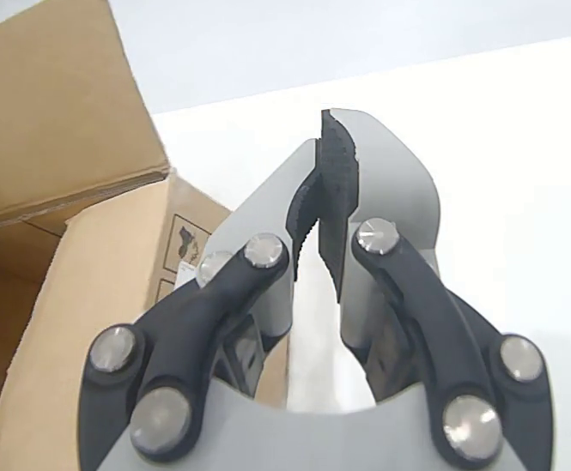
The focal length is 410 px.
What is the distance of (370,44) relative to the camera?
1.223 metres

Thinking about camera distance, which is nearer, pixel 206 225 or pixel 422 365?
pixel 422 365

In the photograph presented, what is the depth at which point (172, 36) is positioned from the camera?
1823mm

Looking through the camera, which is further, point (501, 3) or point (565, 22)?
point (501, 3)

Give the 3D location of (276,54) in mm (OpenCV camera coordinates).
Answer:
(-56, -652, 1428)

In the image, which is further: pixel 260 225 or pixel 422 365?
pixel 260 225

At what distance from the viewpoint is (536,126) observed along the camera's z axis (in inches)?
12.00

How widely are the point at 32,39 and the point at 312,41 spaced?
4.203 feet

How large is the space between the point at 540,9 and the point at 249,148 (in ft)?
3.378

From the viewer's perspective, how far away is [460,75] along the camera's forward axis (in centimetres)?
35.4

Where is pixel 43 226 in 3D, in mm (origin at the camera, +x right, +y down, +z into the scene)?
(-182, -8, 324)

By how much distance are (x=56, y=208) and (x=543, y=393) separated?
1.008ft

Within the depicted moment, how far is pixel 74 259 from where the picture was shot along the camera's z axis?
0.260 m

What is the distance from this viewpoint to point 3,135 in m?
0.282

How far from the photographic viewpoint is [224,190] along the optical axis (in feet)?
1.492

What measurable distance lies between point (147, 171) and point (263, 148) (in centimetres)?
21.8

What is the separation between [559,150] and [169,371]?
0.326 metres

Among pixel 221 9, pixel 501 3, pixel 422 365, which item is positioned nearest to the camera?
pixel 422 365

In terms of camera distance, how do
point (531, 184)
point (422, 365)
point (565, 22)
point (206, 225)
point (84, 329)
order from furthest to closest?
1. point (565, 22)
2. point (531, 184)
3. point (206, 225)
4. point (84, 329)
5. point (422, 365)

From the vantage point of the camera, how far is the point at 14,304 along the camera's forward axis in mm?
443

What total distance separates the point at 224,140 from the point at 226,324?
1.401 feet

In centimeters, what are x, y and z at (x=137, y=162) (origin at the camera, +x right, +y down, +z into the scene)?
(-8.8, -4.2, 24.4)

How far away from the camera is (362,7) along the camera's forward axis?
1.300 m
